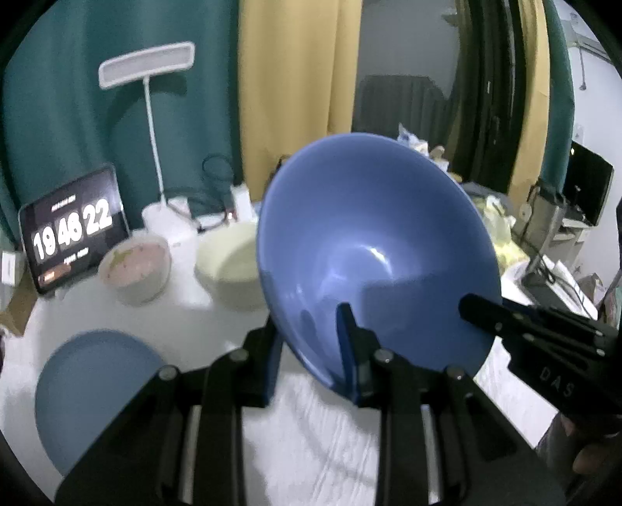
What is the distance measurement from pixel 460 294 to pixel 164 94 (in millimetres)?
479

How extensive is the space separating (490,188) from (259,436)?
49.62 inches

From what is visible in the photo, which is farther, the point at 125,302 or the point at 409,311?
the point at 125,302

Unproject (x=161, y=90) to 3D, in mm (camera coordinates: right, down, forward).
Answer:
(-246, -266, 273)

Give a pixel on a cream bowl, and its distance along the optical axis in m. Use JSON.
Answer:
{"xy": [229, 265], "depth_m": 0.321}

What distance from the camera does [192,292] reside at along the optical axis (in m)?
0.300

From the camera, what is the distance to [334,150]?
0.151 meters

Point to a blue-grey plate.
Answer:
(93, 389)

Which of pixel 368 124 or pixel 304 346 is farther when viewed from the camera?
pixel 368 124

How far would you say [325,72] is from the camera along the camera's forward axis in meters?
0.336

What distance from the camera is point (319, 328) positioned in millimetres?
149

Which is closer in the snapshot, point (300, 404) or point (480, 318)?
point (480, 318)

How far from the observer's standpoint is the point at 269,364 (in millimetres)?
80

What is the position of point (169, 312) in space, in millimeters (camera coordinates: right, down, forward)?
(-182, 80, 266)

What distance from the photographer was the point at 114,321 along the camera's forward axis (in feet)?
0.777

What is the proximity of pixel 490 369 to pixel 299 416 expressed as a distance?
0.718 feet

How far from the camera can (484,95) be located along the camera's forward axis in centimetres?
64.1

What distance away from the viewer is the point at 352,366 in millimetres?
77

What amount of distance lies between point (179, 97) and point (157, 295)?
0.329 meters

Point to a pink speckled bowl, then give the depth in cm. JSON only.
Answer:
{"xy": [136, 269], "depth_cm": 30.7}
